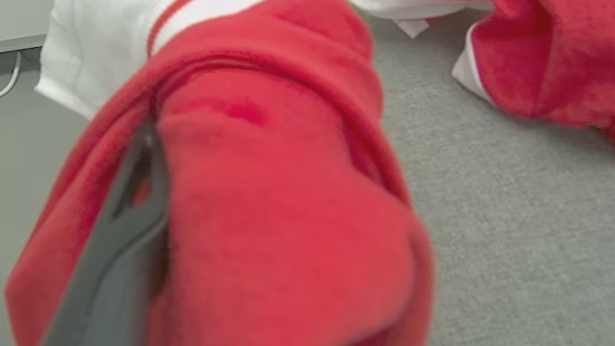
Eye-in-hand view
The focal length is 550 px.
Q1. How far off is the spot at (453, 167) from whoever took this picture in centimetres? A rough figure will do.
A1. 25 centimeters, roughly.

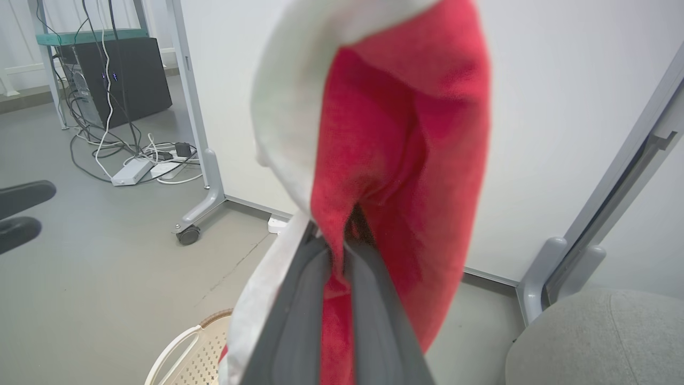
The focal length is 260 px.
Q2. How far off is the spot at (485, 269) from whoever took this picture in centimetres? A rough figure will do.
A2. 66 centimeters, roughly.

